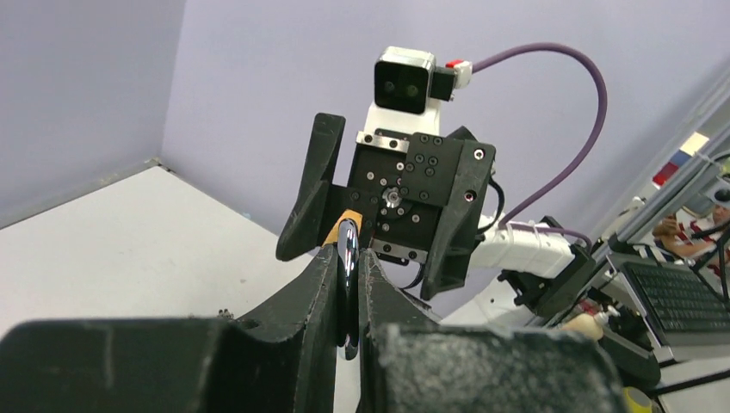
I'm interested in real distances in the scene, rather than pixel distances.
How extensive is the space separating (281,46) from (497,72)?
1.490 ft

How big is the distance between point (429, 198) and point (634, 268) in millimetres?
599

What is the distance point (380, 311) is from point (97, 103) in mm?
887

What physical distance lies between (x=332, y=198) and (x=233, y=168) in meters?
0.77

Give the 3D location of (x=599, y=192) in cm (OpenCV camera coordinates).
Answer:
(49.6, -4.0, 77.4)

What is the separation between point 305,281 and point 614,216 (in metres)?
0.87

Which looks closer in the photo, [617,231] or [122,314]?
[122,314]

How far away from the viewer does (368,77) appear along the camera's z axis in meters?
0.79

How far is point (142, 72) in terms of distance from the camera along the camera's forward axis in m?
0.81

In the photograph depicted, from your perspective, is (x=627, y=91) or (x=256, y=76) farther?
(x=256, y=76)

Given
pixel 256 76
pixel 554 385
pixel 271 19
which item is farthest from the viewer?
pixel 256 76

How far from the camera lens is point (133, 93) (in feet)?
2.68

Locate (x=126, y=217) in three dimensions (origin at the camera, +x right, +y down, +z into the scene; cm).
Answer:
(-50.3, 1.3, 78.7)

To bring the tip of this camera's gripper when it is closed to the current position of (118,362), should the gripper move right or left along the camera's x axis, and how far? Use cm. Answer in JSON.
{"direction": "left", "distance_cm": 1.6}

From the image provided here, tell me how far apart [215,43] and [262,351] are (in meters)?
0.95

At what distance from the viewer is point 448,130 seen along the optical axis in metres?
0.80

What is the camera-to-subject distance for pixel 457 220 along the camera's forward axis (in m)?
0.23

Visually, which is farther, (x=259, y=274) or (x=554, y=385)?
(x=259, y=274)

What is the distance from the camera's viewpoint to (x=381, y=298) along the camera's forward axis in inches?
3.57

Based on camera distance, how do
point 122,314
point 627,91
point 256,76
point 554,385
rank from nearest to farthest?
point 554,385, point 122,314, point 627,91, point 256,76

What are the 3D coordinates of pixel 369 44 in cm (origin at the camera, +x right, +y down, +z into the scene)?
(1.4, -34.0, 75.8)

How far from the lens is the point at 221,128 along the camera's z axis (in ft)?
3.07

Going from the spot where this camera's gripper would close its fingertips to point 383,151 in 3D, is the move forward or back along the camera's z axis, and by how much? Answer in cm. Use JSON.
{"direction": "forward", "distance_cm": 14.6}

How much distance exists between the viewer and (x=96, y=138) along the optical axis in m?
0.79

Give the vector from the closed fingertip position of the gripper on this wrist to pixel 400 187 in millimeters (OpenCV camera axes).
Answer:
(33, -35, 129)

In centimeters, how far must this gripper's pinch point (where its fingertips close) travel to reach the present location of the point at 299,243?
9.7

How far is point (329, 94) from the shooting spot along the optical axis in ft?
2.70
